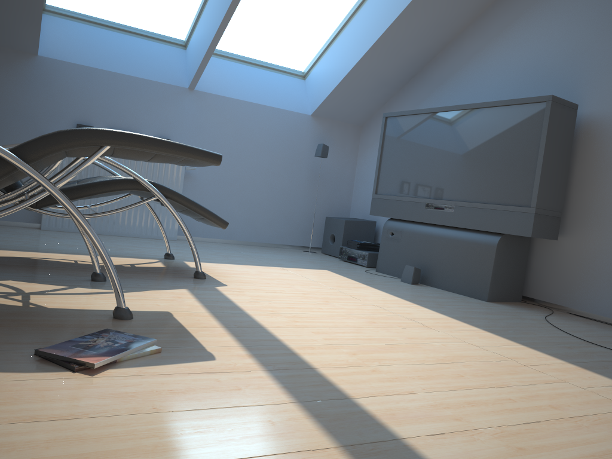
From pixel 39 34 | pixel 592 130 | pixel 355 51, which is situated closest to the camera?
pixel 592 130

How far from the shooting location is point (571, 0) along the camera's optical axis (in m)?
3.91

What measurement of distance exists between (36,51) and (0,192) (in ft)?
7.88

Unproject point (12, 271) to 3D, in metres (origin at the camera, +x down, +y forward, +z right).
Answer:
(0.21, 2.66, -1.47)

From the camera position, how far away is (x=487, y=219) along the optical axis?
384 centimetres

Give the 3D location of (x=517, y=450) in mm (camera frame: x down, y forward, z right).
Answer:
(536, 1283, 513)

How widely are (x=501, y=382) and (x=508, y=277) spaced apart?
2168mm

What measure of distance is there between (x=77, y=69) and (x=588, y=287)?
4510 millimetres

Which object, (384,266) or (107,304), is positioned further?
(384,266)

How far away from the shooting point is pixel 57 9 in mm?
4865

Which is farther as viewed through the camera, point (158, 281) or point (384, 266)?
point (384, 266)

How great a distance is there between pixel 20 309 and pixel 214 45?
3.36 meters

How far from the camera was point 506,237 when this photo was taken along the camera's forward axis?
378 centimetres

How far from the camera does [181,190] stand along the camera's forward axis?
17.0 feet

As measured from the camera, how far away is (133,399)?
4.25 ft

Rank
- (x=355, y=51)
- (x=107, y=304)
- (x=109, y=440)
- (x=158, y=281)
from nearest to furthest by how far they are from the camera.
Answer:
(x=109, y=440) < (x=107, y=304) < (x=158, y=281) < (x=355, y=51)

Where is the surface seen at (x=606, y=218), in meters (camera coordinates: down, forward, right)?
(-0.07, 3.52, 2.00)

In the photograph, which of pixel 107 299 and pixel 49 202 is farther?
pixel 49 202

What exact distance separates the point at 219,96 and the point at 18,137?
1.88 metres

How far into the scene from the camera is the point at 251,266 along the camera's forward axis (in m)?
4.03

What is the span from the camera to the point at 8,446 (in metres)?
1.00

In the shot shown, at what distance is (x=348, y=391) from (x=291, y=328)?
71 cm

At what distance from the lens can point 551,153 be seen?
356 cm
